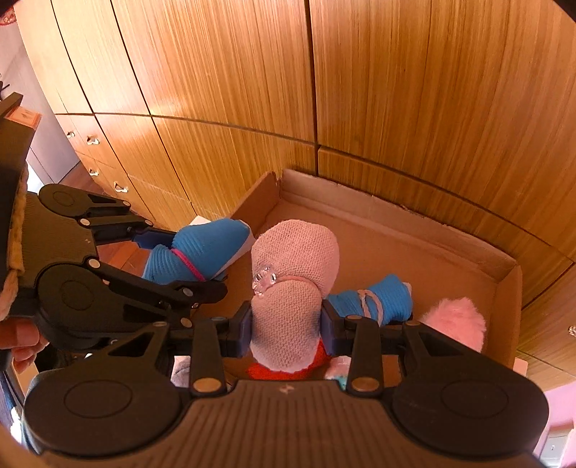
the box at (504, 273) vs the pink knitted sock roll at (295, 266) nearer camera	pink knitted sock roll
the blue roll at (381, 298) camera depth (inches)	7.6
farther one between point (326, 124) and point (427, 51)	point (326, 124)
